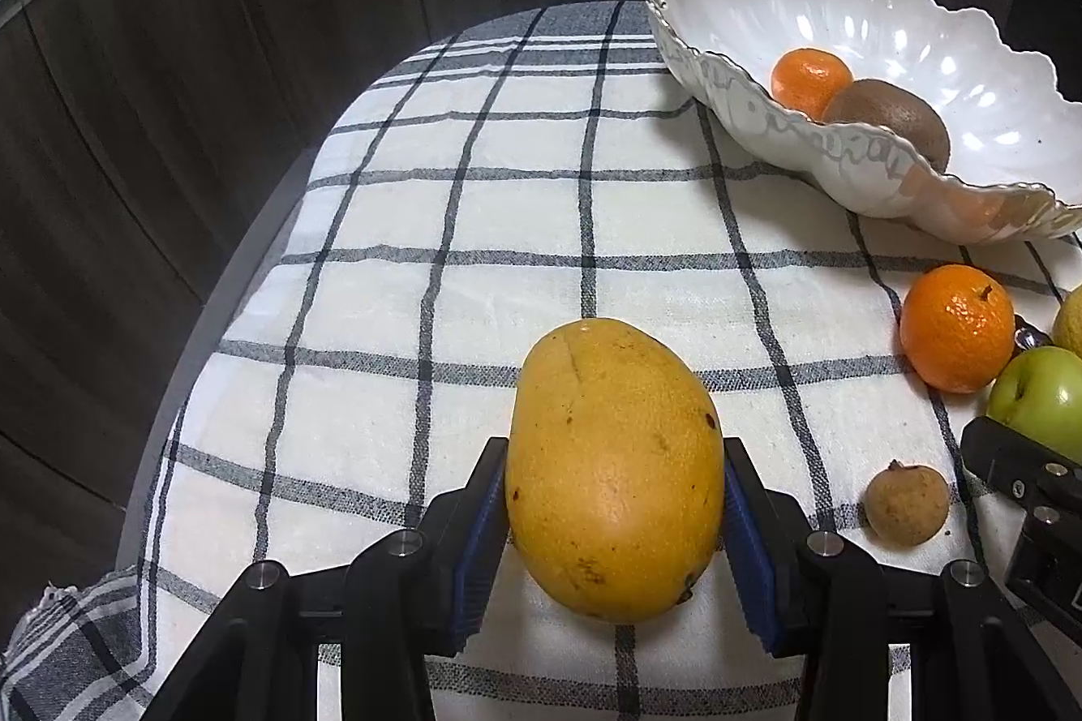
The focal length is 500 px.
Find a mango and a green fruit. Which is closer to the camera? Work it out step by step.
Mango: at (616, 439), depth ≈ 9.6 cm
Green fruit: at (1022, 402), depth ≈ 12.0 cm
Comparison: 9.6 < 12.0
Answer: mango
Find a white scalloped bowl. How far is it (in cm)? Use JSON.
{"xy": [1026, 168], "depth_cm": 21.7}
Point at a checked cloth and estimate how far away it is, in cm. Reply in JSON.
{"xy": [526, 179], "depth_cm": 22.3}
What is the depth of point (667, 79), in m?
0.281
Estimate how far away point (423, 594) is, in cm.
6.6
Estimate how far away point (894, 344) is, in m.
0.171
